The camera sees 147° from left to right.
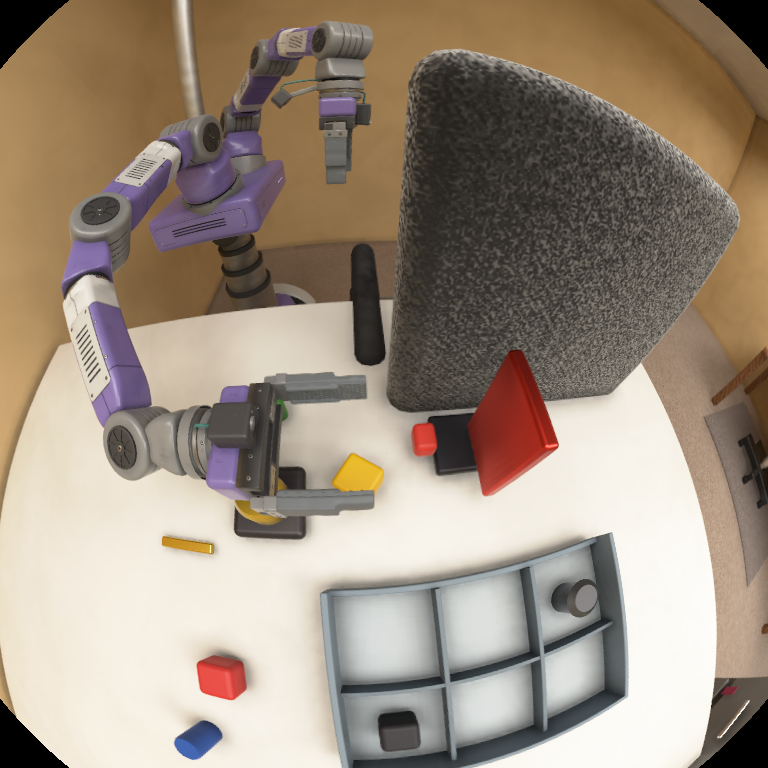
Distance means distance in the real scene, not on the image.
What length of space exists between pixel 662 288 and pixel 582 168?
0.232 m

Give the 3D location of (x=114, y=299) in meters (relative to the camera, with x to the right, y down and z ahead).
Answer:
(-0.315, -0.099, 0.240)

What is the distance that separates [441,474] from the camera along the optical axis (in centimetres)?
38.5

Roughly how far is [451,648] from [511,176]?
47.8cm

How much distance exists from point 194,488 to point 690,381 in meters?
2.951

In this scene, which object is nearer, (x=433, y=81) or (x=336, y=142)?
(x=433, y=81)

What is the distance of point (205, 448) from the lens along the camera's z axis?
209mm

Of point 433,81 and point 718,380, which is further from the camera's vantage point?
point 718,380

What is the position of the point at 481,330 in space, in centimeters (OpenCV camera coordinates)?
(10.6, -5.8, 31.0)

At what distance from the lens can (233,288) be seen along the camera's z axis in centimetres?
84.8

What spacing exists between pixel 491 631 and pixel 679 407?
86.78 inches

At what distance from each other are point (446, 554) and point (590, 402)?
385 millimetres

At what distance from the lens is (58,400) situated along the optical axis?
0.420 metres

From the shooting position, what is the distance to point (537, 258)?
0.761 feet

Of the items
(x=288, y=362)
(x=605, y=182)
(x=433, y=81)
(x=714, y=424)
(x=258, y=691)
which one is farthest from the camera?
(x=714, y=424)

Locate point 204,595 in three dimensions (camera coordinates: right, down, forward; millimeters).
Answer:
(-240, 283, 279)

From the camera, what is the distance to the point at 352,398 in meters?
0.284

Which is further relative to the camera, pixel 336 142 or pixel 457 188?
pixel 336 142

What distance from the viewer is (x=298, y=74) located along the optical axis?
1.008m

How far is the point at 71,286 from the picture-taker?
189 mm

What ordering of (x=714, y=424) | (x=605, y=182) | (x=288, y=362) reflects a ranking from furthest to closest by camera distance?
(x=714, y=424)
(x=288, y=362)
(x=605, y=182)

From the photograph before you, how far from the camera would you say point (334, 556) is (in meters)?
0.331

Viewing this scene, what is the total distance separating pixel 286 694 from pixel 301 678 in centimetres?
3.6
